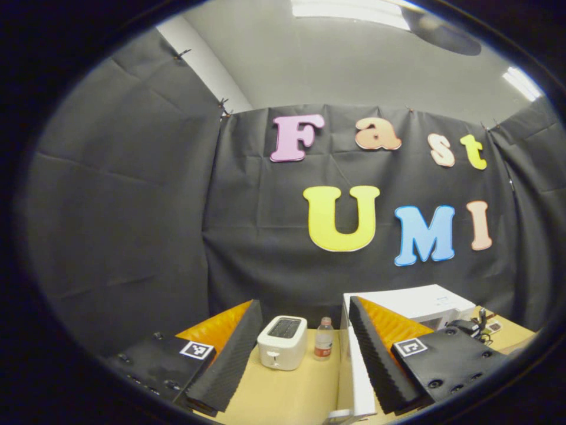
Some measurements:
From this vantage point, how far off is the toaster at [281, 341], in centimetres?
44.9
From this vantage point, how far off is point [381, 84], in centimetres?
153.2
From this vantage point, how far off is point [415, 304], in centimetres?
43.3
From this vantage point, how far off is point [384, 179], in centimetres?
80.5
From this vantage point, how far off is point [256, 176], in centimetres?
94.1
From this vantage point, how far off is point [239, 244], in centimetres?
86.3
